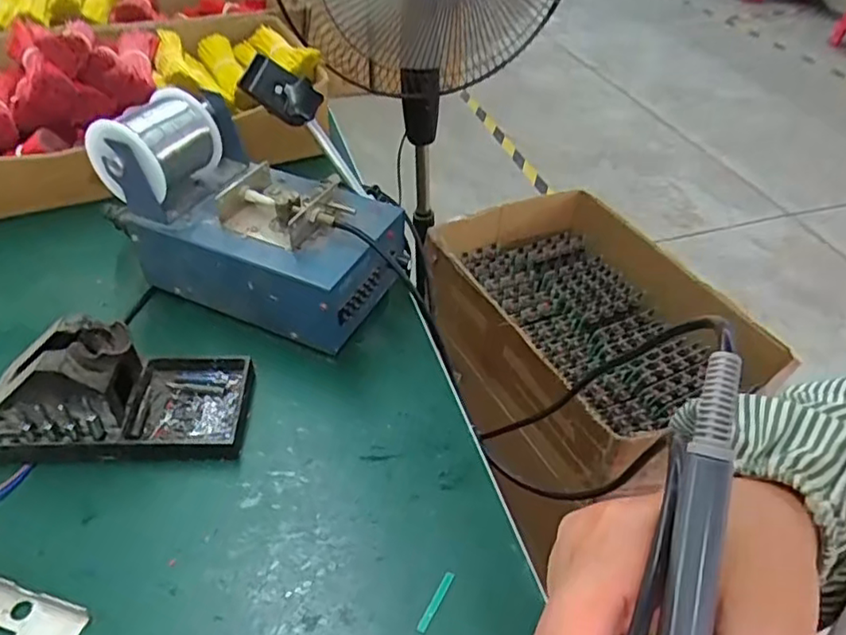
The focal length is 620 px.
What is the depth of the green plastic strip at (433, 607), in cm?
33.7
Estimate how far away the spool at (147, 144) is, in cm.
47.5
